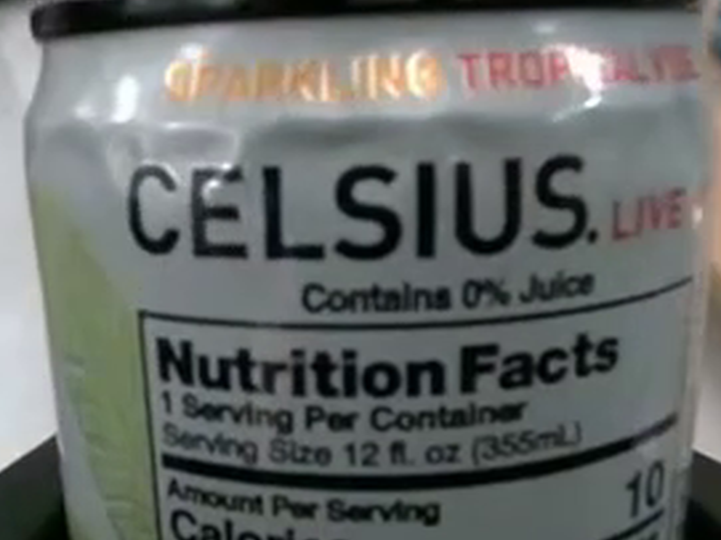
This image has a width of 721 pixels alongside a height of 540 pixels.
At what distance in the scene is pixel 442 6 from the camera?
57mm

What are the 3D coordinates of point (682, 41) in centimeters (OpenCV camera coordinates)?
(2.3, -1.6, 6.5)

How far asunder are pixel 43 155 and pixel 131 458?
24mm

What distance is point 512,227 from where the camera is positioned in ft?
0.185

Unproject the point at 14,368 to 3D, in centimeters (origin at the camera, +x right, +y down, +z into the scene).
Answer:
(-16.6, 4.7, 39.7)

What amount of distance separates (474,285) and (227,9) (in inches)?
0.96

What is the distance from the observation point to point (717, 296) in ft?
1.145

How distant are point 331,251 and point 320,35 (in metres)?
0.014

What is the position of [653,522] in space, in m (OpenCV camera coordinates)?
(0.022, 0.020, 0.068)

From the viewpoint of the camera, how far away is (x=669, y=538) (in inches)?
2.81

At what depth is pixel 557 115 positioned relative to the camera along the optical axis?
0.057 metres

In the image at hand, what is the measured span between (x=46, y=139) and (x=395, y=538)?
1.51 inches

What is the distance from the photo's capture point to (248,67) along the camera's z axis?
0.057 metres

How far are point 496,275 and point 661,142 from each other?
1.5 centimetres

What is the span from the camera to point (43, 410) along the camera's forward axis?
0.377 m

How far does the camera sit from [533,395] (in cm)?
6.0

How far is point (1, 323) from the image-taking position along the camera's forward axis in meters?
0.420

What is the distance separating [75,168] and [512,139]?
0.030m
